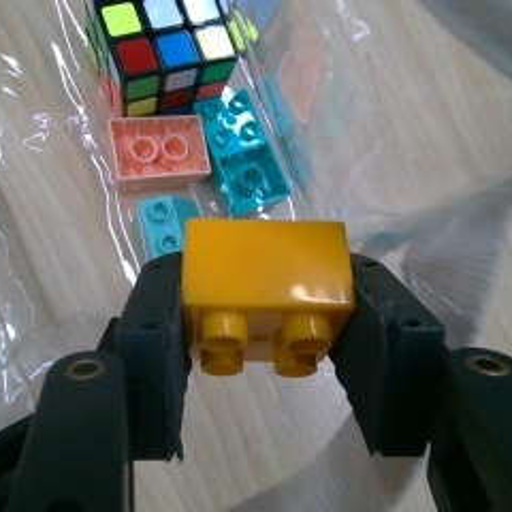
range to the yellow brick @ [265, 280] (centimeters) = 8.3
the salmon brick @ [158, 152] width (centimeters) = 4.6
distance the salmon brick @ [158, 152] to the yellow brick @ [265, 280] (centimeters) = 16.0
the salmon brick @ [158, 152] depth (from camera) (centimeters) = 22.8
